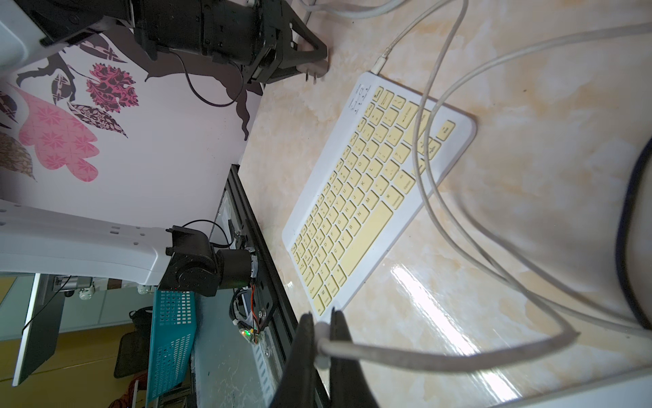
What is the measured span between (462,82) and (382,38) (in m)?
0.12

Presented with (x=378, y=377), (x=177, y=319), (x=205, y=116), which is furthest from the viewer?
(x=177, y=319)

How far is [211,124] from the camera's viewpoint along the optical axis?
575 mm

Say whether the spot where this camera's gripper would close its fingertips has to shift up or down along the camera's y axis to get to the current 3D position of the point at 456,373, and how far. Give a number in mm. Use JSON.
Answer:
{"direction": "down", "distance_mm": 64}

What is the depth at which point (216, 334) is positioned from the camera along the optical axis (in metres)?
0.56

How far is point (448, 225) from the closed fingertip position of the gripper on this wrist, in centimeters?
13.3

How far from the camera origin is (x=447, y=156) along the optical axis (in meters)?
0.18

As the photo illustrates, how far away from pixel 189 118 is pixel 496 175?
1.973ft

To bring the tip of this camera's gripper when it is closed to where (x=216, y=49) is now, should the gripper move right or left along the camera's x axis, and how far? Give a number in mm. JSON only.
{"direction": "left", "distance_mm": 112}

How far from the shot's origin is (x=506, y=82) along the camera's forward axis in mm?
159

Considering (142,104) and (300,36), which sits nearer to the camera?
(300,36)

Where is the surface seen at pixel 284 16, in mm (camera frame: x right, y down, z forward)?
(-38, -191, 260)

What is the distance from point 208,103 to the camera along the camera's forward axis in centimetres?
53.9

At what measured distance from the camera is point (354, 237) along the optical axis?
0.809ft

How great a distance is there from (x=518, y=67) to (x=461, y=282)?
14.4cm

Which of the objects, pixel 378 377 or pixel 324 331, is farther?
pixel 378 377

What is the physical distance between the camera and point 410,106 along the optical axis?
213 mm

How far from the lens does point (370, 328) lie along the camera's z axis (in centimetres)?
21.9

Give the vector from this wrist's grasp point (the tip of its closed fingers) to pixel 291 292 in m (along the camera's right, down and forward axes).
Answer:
(-0.039, 0.079, 0.236)

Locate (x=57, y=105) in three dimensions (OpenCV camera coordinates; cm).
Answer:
(-49.5, -16.1, 43.3)

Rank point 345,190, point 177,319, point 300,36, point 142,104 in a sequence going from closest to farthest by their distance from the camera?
1. point 345,190
2. point 300,36
3. point 142,104
4. point 177,319

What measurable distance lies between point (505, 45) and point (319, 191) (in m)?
0.22

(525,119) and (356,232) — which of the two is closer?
(525,119)

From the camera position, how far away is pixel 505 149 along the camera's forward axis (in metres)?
0.15

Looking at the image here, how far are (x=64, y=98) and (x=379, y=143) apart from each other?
591 mm

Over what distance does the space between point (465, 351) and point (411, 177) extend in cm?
12.5

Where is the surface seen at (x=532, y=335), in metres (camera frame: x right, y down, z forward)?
(0.125, 0.075, 0.133)
